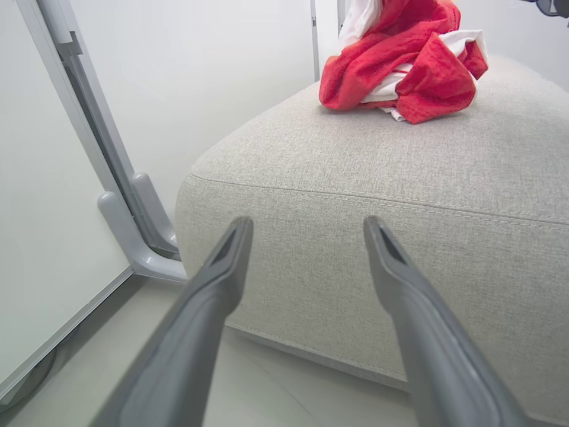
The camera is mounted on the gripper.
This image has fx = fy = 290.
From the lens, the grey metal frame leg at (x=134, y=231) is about 63 centimetres away.
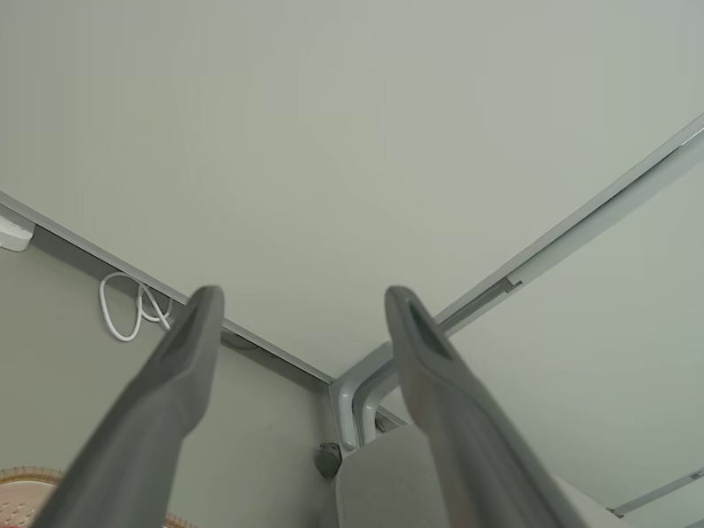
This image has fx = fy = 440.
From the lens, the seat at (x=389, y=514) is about 59 centimetres away.
